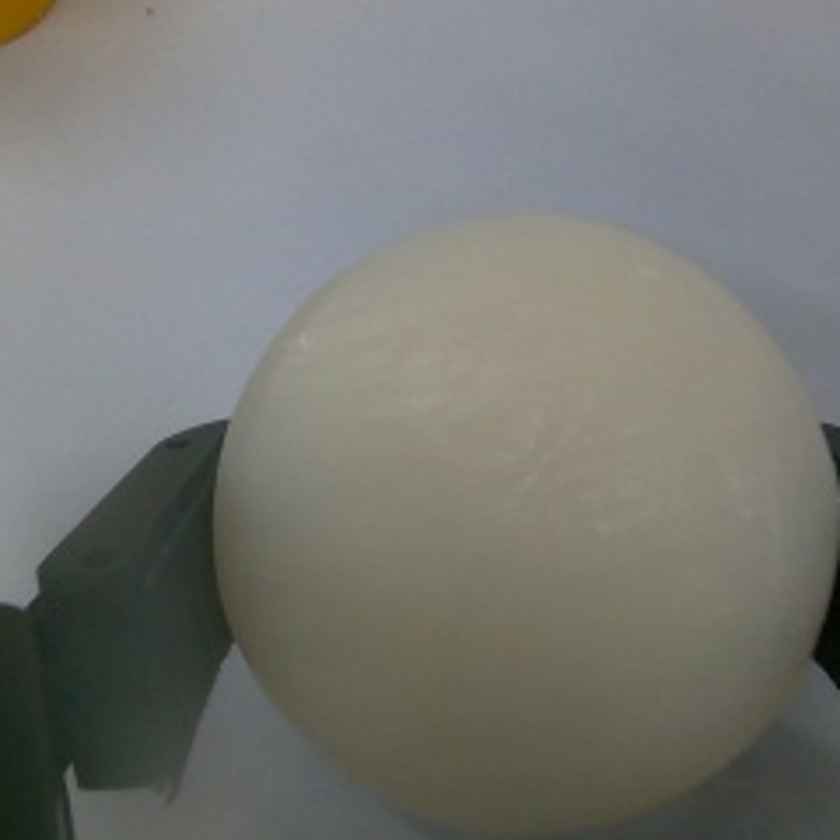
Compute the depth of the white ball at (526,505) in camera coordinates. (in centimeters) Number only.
6.8

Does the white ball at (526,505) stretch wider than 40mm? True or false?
true

